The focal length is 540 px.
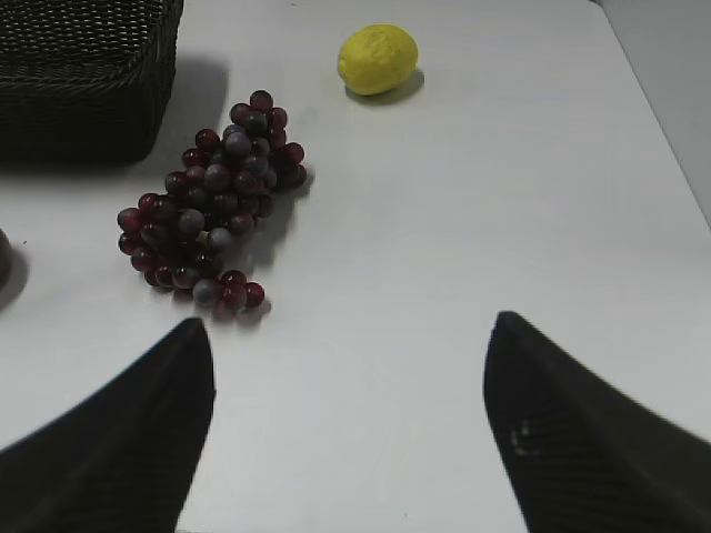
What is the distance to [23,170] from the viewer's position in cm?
49.4

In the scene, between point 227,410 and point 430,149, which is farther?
point 430,149

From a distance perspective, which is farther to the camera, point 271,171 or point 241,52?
point 241,52

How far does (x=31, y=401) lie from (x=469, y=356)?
0.951ft

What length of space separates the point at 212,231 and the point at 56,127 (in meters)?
0.17

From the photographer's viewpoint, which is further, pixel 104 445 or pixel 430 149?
pixel 430 149

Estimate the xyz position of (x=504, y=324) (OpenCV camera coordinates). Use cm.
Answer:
(3.0, 1.6, 11.1)

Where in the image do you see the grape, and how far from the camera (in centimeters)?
[212, 204], 38.9 centimeters

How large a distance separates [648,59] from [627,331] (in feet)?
1.00

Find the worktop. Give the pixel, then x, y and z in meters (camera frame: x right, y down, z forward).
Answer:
(467, 222), at (0.089, -0.019, 0.442)

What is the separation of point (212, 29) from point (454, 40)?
10.96 inches

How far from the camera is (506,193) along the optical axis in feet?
1.51

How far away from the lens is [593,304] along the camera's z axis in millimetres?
391

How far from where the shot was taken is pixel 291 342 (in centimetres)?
38.0

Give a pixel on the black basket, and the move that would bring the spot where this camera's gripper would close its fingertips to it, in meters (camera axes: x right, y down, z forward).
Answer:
(83, 67), offset (-0.289, -0.215, 0.461)

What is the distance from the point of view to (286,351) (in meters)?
0.38

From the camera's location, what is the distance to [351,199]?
463mm

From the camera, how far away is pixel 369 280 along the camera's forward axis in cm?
41.0

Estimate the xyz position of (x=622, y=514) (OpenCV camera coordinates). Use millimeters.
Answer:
(32, 32, 66)

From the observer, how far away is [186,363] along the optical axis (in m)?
0.10
